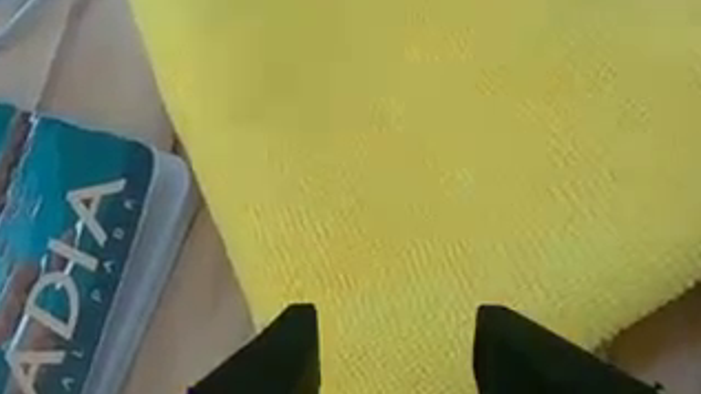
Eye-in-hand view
From the viewpoint of this photo, pixel (226, 295) is 209 millimetres away.
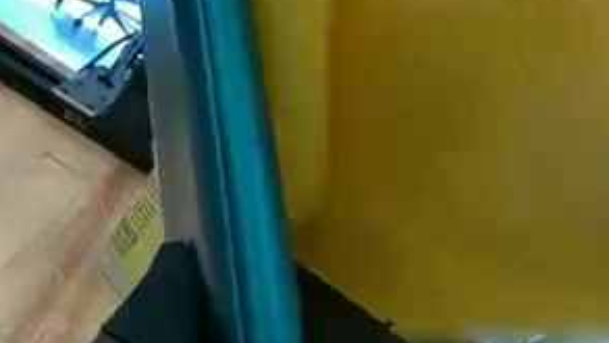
From the viewpoint of this photo, pixel (30, 127) is 590 millimetres away.
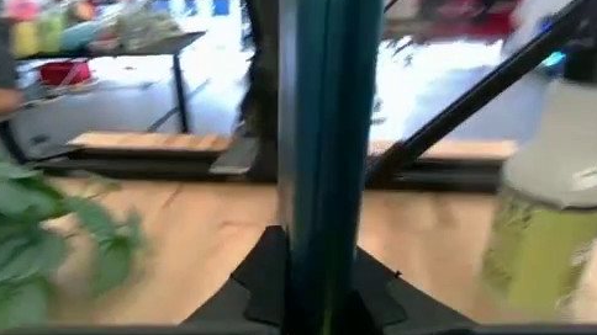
From the viewpoint of this photo, pixel (141, 49) is 1876 millimetres away.
